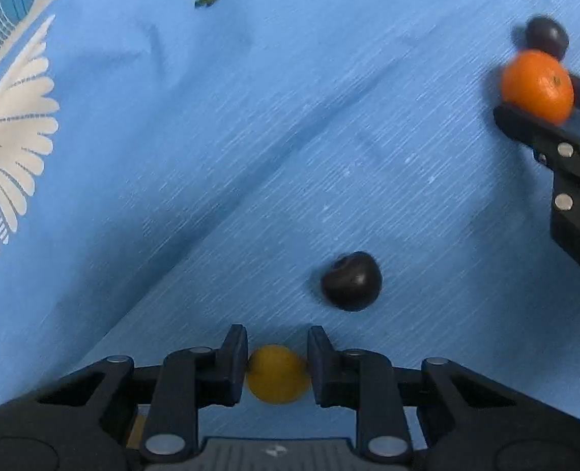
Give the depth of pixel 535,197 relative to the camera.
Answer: approximately 152 millimetres
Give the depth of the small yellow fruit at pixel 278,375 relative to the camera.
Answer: approximately 149 millimetres
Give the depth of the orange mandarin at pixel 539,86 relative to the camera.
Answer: approximately 135 millimetres
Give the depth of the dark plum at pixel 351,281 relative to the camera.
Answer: approximately 148 millimetres
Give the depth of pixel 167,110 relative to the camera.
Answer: approximately 186 millimetres
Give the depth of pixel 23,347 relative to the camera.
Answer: approximately 199 millimetres
